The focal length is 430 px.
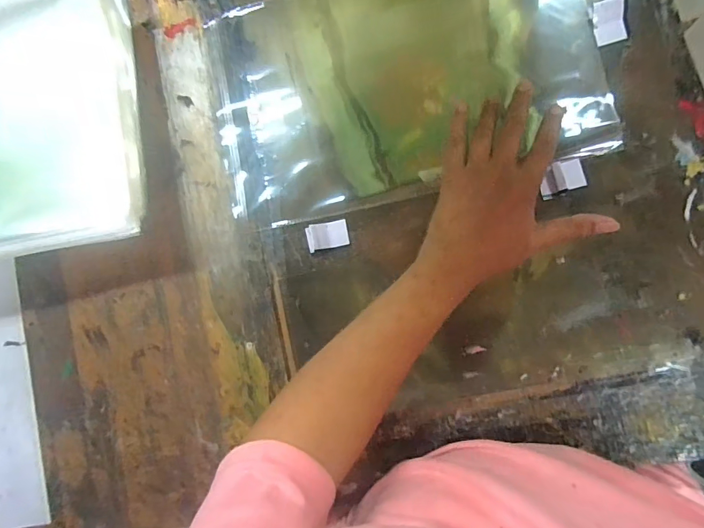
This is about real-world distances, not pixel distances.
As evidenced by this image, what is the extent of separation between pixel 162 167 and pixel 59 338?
0.23 m

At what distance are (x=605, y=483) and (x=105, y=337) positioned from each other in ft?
1.61

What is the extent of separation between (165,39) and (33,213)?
238 millimetres

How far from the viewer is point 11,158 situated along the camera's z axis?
442mm

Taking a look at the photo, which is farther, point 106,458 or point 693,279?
point 106,458

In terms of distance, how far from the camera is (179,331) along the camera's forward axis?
465 millimetres

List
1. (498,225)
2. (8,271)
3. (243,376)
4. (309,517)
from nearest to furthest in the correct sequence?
1. (309,517)
2. (498,225)
3. (243,376)
4. (8,271)

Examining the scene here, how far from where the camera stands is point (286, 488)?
29.3 cm

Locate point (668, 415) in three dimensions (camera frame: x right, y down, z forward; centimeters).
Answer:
(27.9, 13.4, 37.5)

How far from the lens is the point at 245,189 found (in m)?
0.46

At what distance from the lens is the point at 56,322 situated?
49.4 cm

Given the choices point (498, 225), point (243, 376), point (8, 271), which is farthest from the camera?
point (8, 271)

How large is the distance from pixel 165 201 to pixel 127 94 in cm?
11.2

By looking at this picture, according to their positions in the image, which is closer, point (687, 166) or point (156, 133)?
point (687, 166)

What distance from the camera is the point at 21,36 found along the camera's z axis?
42.2 cm

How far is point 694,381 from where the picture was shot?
37.3 centimetres

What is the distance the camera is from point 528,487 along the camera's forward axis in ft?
0.96

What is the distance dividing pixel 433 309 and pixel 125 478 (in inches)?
15.28

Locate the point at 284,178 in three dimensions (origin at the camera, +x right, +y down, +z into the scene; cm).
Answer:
(-7.2, -9.1, 45.1)

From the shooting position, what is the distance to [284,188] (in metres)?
0.45

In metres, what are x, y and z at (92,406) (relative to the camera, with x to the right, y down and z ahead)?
(-0.289, 0.159, 0.479)

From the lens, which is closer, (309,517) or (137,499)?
(309,517)

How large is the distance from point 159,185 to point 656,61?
50.4cm
